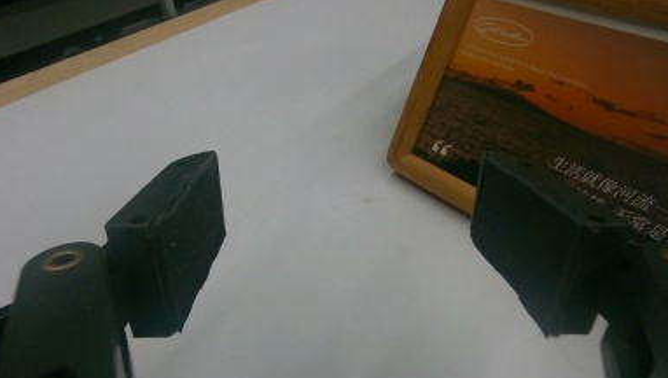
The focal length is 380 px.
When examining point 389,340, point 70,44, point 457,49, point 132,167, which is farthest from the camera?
point 70,44

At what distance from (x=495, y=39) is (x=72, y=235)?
0.830ft

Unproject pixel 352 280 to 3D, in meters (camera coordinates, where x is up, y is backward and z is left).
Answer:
(-0.047, -0.192, -0.009)

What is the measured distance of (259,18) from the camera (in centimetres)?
44.5

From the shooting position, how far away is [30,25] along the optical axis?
1.340 meters

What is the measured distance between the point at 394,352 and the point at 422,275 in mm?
44

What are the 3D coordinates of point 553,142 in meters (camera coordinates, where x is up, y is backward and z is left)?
(0.022, -0.185, -0.106)

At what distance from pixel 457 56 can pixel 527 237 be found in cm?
14.1

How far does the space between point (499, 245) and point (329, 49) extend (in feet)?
1.060

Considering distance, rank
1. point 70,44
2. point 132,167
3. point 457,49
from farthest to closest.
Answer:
point 70,44, point 132,167, point 457,49

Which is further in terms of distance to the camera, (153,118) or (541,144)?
(153,118)

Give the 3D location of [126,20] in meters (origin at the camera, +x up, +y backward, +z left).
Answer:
(0.720, -1.599, 0.885)

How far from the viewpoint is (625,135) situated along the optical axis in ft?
0.553

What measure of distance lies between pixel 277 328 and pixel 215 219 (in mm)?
89

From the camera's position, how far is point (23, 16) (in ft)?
4.314

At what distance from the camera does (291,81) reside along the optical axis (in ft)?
1.107

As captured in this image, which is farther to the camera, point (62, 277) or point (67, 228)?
point (67, 228)

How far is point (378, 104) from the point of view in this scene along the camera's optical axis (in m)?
0.307

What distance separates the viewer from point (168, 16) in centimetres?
167.5

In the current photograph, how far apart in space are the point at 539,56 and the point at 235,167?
0.186 meters

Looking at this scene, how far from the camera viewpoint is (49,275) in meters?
0.067

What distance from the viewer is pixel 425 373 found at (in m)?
0.158
